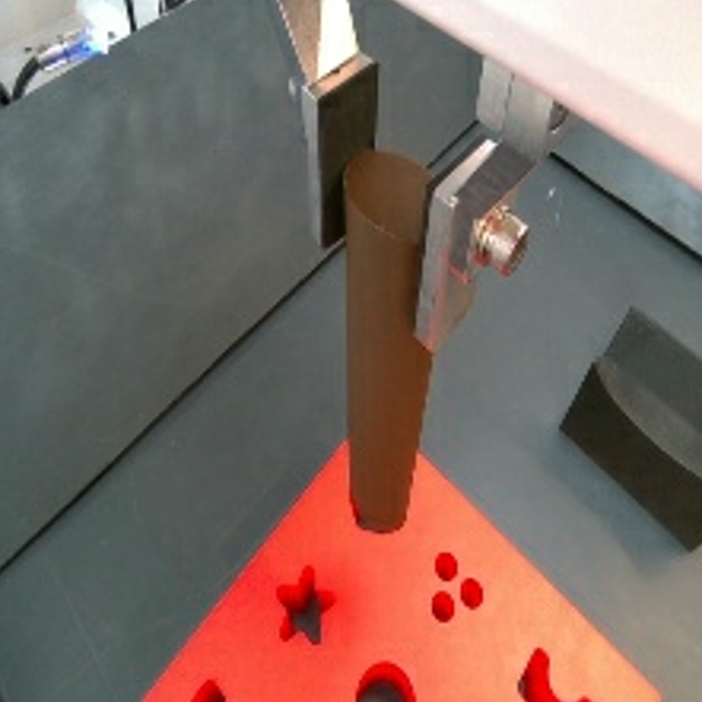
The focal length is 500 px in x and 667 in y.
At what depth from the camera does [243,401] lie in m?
0.436

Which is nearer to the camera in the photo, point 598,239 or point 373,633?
point 373,633

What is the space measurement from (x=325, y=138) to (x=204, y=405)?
1.084 ft

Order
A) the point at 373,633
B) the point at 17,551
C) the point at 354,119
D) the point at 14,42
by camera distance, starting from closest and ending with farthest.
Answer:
the point at 354,119
the point at 373,633
the point at 17,551
the point at 14,42

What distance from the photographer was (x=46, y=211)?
373 millimetres

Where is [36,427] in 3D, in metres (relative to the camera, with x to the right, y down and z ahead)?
(-0.238, 0.043, 0.375)

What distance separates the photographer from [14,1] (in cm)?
67.6

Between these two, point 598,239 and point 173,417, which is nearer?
point 173,417

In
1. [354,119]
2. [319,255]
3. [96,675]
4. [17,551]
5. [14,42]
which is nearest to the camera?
[354,119]

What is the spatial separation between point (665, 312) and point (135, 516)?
1.652 ft

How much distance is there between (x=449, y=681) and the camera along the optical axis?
0.292m

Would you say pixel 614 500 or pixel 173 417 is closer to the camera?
pixel 614 500

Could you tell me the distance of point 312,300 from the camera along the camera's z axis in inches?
19.20

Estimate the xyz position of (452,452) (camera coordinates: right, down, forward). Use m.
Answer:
(0.085, 0.064, 0.415)

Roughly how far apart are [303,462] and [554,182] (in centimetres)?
38.0

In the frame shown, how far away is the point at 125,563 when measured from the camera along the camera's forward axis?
37.3 centimetres

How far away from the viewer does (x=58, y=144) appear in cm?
37.7

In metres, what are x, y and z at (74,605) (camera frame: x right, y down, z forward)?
(-0.202, 0.140, 0.360)

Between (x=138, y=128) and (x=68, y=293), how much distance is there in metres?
0.114

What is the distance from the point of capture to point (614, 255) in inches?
20.32

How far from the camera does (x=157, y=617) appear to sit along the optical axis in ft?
1.167

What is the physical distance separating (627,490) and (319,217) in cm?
35.9

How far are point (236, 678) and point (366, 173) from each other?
0.811 feet
